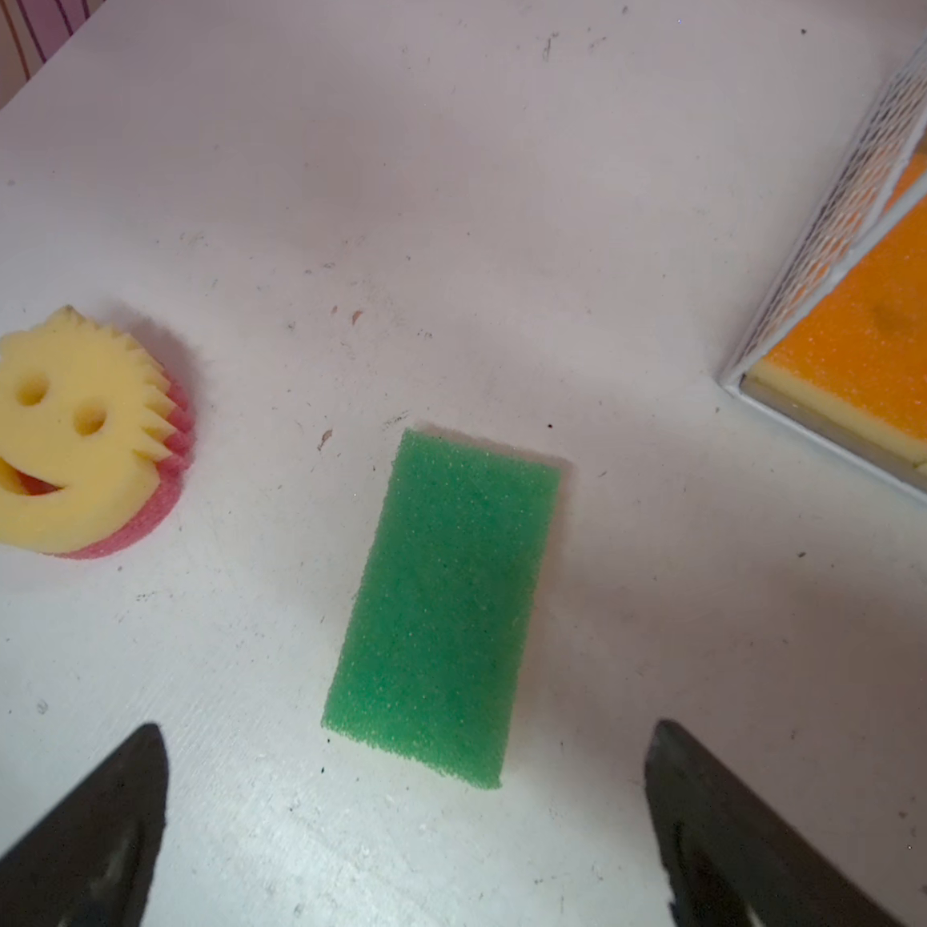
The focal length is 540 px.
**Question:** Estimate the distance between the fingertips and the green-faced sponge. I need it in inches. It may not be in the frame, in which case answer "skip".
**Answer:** 4.7 inches

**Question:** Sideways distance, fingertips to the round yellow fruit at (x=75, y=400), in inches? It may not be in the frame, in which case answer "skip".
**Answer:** skip

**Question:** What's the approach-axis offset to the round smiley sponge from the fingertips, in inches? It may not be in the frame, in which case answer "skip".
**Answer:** 6.0 inches

